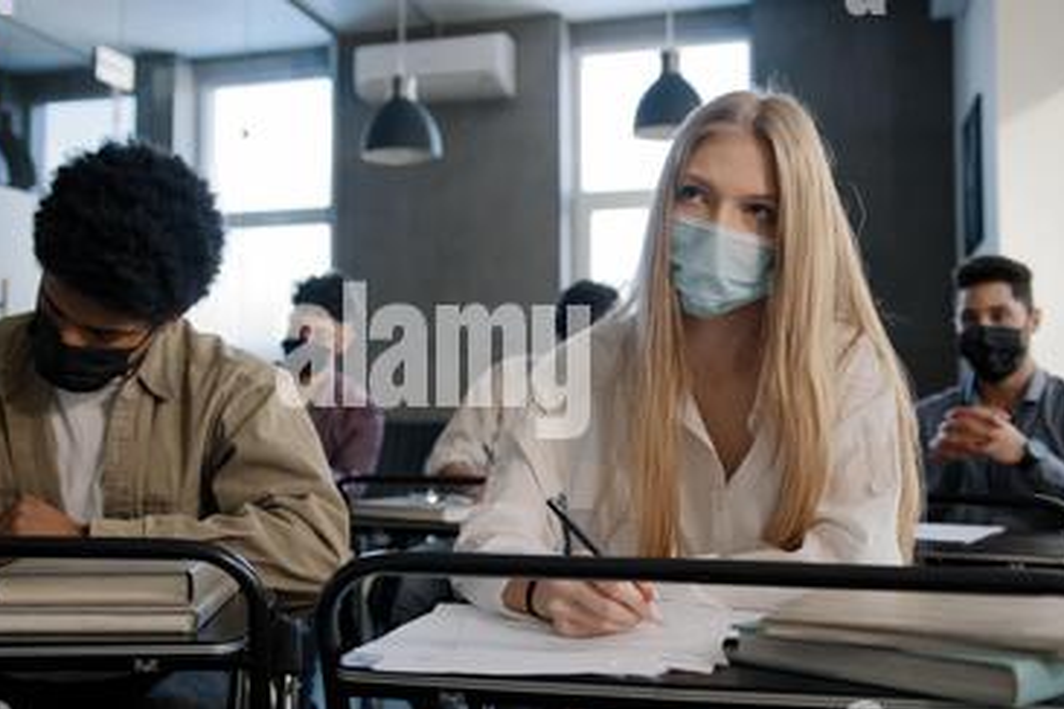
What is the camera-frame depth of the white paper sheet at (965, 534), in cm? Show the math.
Edge pixels: (916, 529), (1004, 532)
Actual size across the line of sight ≈ 17.0 cm
Apparent size = √((1004 - 916)² + (532 - 529)²) = 88 px
Focal length ≈ 1110 px
Depth = focal length × actual size / apparent size = 1110 × 17.0 / 88 = 214.4 cm
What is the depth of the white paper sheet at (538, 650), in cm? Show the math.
Edge pixels: (342, 655), (724, 653)
Actual size across the line of sight ≈ 31.0 cm
Apparent size = √((724 - 342)² + (655 - 653)²) = 382 px
Depth = focal length × actual size / apparent size = 1110 × 31.0 / 382 = 90.1 cm
